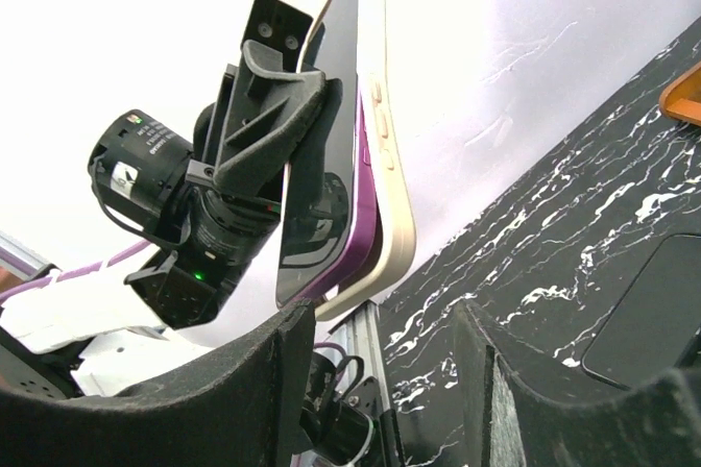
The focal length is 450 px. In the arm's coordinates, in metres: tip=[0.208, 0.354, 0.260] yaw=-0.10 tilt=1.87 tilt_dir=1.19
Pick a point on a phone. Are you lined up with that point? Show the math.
Phone: at (652, 338)
Spot straight below the gripper: (381, 308)
Error right in the image ≈ 0.064 m
Error up in the image ≈ 0.147 m, after correcting for the viewing angle (in raw pixels, the point is below the landing spot)
Image right, in the arm's axes = (cos(yaw), sin(yaw)) = (cos(-0.10), sin(-0.10)) = (0.995, -0.100)
Image up, in the arm's axes = (-sin(yaw), cos(yaw)) = (0.100, 0.995)
Move = error right · image right + error up · image up = 0.064 · (0.995, -0.100) + 0.147 · (0.100, 0.995) = (0.078, 0.140) m
New position = tip + move = (0.208, 0.354) + (0.078, 0.140) = (0.286, 0.494) m
Distance to move = √(0.078² + 0.140²) = 0.160 m
Lined up (within 0.02 m)? 0.160 ≥ 0.02, so no
